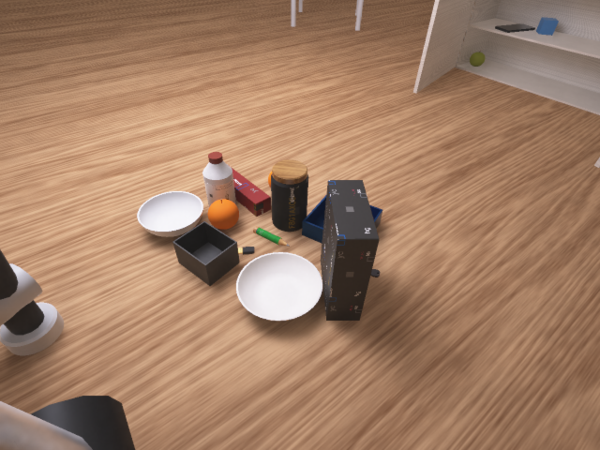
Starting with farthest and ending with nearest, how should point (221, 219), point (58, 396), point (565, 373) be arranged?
point (221, 219) > point (565, 373) > point (58, 396)

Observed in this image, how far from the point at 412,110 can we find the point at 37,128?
1240 mm

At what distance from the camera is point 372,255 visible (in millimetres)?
525

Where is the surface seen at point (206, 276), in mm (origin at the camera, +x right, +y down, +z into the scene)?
(-173, 95, 667)

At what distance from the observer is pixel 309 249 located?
76.4 cm

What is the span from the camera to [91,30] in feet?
6.405

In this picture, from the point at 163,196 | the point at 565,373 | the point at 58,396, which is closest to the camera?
the point at 58,396

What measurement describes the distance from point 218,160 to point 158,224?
0.652 feet

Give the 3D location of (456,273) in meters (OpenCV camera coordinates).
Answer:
(0.315, 0.097, 0.726)

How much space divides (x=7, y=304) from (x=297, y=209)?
50.0 cm

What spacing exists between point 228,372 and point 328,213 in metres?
0.299

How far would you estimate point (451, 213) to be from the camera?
86.8 cm

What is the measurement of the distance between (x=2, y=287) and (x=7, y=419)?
377 millimetres

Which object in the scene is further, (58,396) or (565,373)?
(565,373)

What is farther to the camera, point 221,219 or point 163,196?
point 163,196

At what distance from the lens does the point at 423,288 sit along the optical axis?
0.695 m

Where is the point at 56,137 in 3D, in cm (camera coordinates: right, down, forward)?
(-73.4, -26.4, 108.7)

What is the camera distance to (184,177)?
94.8 centimetres

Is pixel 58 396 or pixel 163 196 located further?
pixel 163 196

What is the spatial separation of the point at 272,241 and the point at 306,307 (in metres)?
0.188

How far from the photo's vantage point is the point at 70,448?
246 mm

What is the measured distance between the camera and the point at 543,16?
1499mm

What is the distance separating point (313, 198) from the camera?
89.7cm
